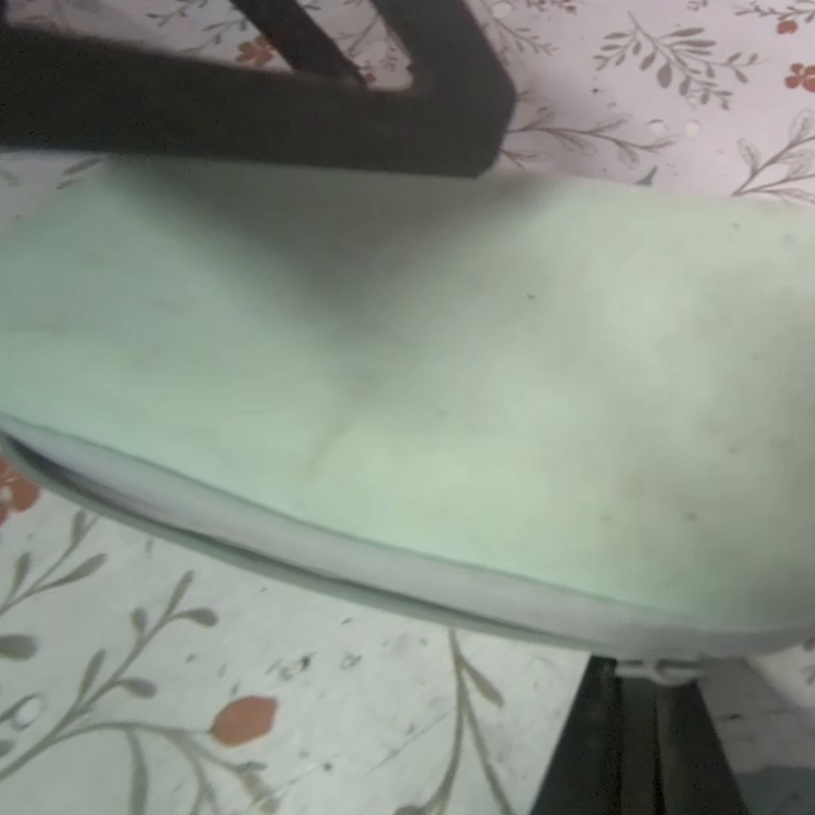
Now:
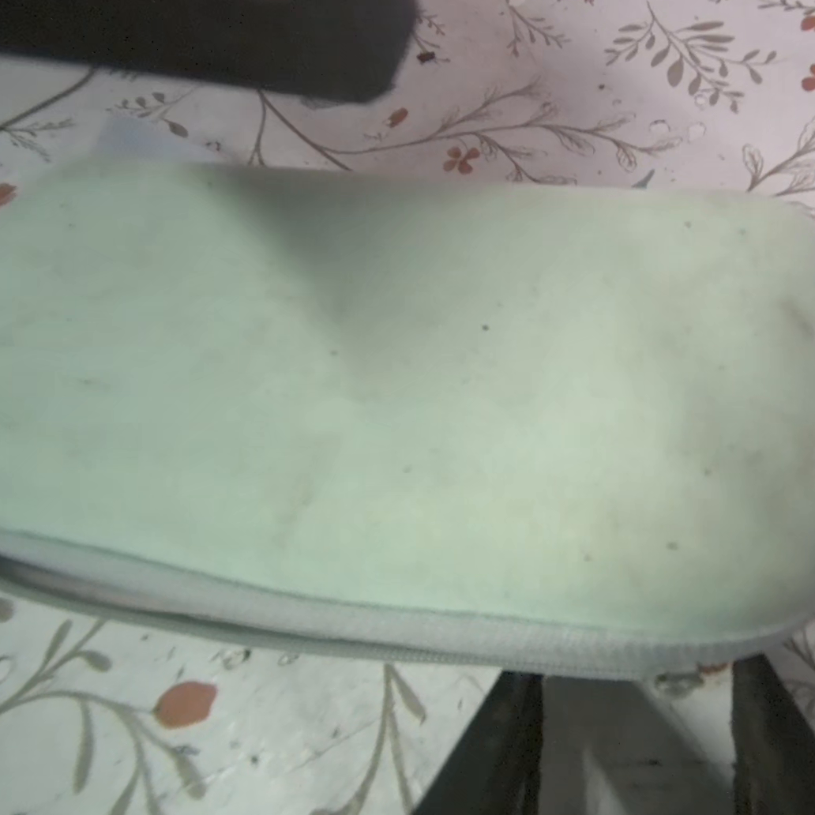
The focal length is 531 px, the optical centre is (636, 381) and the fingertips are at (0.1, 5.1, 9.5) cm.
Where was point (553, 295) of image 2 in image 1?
[596, 277]
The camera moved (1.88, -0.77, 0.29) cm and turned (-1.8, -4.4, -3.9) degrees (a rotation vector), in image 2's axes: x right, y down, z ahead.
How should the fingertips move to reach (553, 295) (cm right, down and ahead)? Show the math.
In image 1: (596, 277)
Lens distortion: small
Corrected for the turn = (596, 277) rotated by (1.8, 4.4, 3.9) degrees = (644, 259)
Disparity in x = 644 - 553 = 91 px
Pixels from centre = 644 - 636 = 8 px
Depth = (focal length · move right - pixels from centre · move ahead) / disparity = (531 · 1.88 - 8 · 0.29) / 91 = (998.28 - 2.32) / 91 = 995.96 / 91 = 10.9 cm
Right of the camera ≈ -1.7 cm
Down from the camera ≈ -1.6 cm
From the fingertips = (right, down, depth) - fingertips = (-1.7, -1.6, 10.9) - (0.1, 5.1, 9.5) = (-1.8, -6.7, 1.4) cm
If I closed now, would that point be between the fingertips? no
